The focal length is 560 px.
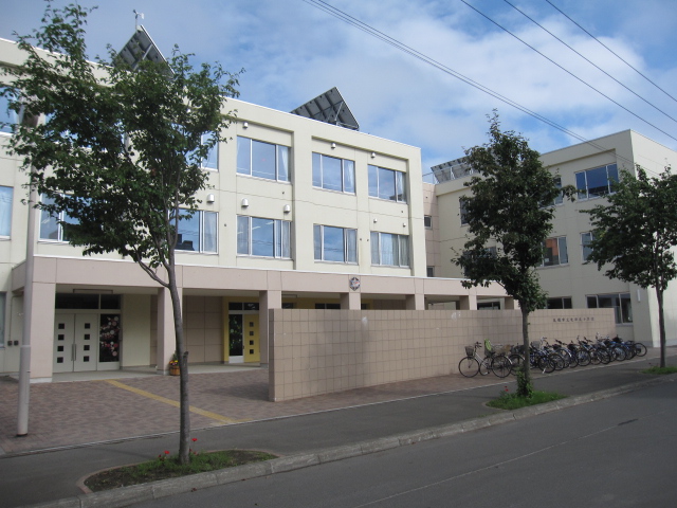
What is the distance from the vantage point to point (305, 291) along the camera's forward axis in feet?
74.7

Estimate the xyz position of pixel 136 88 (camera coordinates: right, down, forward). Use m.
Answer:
(-2.69, -2.21, 7.52)

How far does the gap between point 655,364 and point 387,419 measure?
1431 centimetres

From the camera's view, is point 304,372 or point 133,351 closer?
point 304,372

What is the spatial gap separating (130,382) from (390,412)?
29.1 feet

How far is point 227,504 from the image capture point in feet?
20.5

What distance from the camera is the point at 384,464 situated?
792 cm

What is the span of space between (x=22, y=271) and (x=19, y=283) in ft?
1.40

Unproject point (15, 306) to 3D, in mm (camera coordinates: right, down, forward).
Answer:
(-10818, 1753, 18844)

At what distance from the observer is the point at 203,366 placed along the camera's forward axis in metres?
21.6

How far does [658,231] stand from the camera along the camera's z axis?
1747cm

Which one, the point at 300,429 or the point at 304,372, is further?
the point at 304,372

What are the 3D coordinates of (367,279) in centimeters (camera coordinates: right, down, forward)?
(128, 114, 2477)

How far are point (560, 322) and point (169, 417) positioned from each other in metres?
18.0

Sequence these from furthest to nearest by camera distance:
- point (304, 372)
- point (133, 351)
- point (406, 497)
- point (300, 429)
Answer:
1. point (133, 351)
2. point (304, 372)
3. point (300, 429)
4. point (406, 497)

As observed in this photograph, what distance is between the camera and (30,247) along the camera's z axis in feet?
34.4

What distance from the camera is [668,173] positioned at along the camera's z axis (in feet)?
63.4

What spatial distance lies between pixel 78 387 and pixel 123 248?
9838 mm

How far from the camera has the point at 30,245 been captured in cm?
1046

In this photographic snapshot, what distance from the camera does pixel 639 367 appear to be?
19.6m

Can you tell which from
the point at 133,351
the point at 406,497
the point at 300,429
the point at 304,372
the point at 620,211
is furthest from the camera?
the point at 133,351

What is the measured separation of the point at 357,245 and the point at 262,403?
14.3 m
